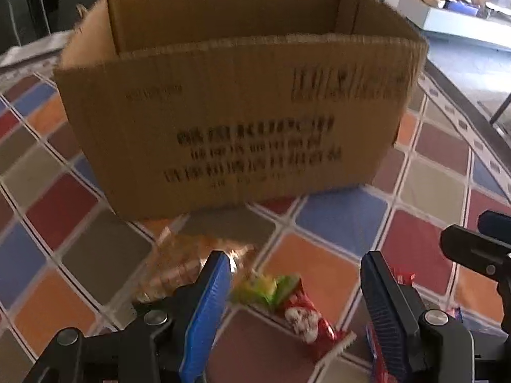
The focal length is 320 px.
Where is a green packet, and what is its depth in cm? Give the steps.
Location: (263, 290)
Endpoints: (264, 307), (265, 274)
Size in the image = √((265 − 264)² + (307 − 274)²) = 33 px
Real size ≈ 2.3 cm
Distance from the camera = focal length × real size ÷ size in the image = 320 × 2.3 ÷ 33 = 22.3 cm
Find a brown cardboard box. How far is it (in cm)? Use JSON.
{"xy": [206, 92], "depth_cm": 16.4}
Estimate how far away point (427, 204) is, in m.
0.288
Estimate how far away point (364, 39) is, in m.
0.162
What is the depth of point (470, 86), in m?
1.946
